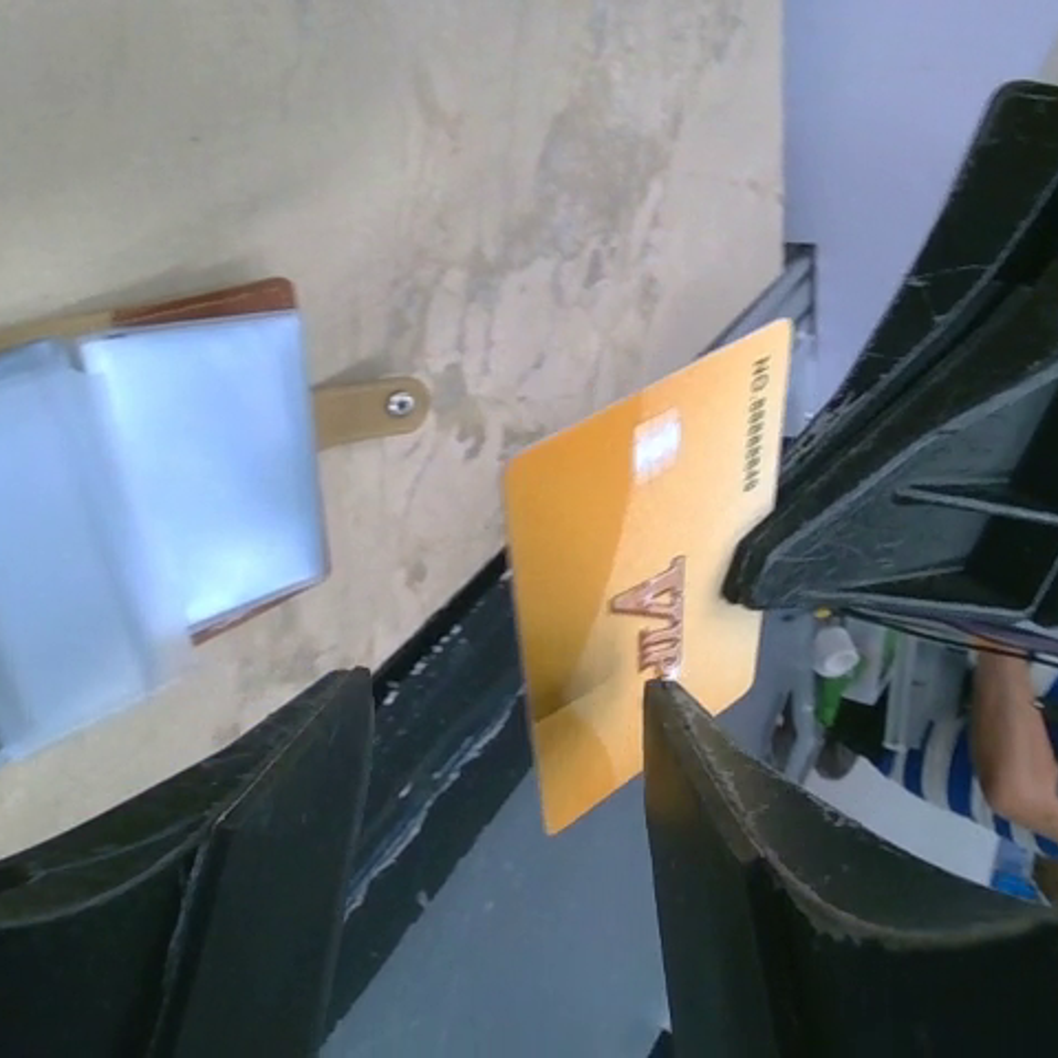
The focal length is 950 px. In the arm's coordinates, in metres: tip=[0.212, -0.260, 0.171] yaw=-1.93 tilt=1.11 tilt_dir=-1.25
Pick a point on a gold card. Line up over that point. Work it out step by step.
Gold card: at (640, 490)
Spot straight below the gripper: (503, 692)
Error right in the picture ≈ 0.007 m
Error up in the picture ≈ 0.033 m
Picture right, in the arm's axes = (cos(yaw), sin(yaw)) = (cos(-1.93), sin(-1.93)) = (-0.352, -0.936)
Picture up, in the arm's axes = (-sin(yaw), cos(yaw)) = (0.936, -0.352)
Move = error right · picture right + error up · picture up = 0.007 · (-0.352, -0.936) + 0.033 · (0.936, -0.352) = (0.028, -0.018) m
Target = tip + move = (0.212, -0.260) + (0.028, -0.018) = (0.240, -0.278) m
Length of the move = √(0.028² + (-0.018)²) = 0.033 m
Lined up before moving (within 0.02 m)? 0.033 ≥ 0.02, so no
